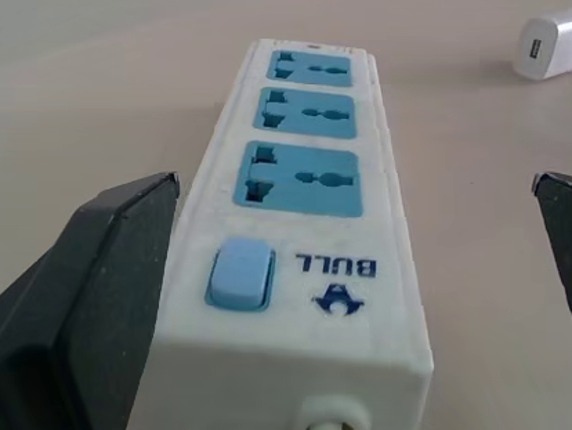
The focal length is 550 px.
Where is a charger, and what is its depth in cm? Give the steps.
Location: (554, 44)
Opposite edges: (545, 79), (562, 12)
Apparent size = sqrt((562 - 545)**2 + (79 - 12)**2) = 69 px
Actual size ~ 3.8 cm
Distance = focal length * actual size / apparent size = 550 * 3.8 / 69 = 30.3 cm
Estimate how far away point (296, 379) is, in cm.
9.4
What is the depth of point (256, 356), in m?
0.09
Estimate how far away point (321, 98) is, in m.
0.18
